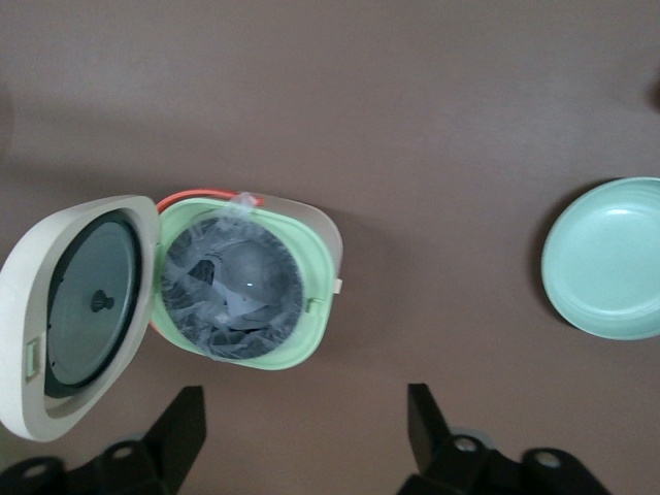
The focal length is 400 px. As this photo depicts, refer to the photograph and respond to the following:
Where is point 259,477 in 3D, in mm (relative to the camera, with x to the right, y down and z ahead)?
(-119, 363, 622)

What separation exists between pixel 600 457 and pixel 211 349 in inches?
21.87

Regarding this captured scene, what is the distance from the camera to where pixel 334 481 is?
608mm

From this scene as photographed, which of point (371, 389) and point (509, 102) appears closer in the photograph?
point (509, 102)

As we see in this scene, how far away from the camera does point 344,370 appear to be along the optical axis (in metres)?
0.57

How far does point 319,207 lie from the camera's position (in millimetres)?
520

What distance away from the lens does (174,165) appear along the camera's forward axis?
0.53 m

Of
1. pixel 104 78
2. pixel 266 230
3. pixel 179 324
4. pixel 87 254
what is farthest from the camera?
pixel 104 78

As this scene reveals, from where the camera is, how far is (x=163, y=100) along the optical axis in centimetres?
51.1

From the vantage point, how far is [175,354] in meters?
0.59

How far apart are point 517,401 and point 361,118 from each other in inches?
17.23

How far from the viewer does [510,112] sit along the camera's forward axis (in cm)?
46.9

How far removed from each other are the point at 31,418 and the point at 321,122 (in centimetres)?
40.2

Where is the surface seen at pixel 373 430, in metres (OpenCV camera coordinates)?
(0.058, 0.268, 0.582)

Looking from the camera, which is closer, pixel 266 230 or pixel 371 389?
pixel 266 230

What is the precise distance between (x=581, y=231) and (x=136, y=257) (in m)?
0.49

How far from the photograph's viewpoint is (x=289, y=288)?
1.172ft
